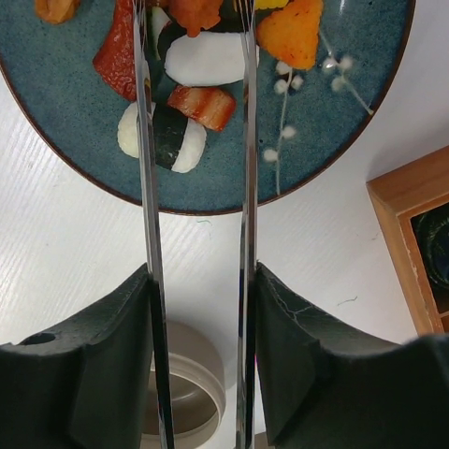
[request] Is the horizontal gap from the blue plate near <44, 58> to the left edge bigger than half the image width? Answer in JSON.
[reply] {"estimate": "no"}
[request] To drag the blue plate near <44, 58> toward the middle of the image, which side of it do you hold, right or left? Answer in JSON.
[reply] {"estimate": "right"}
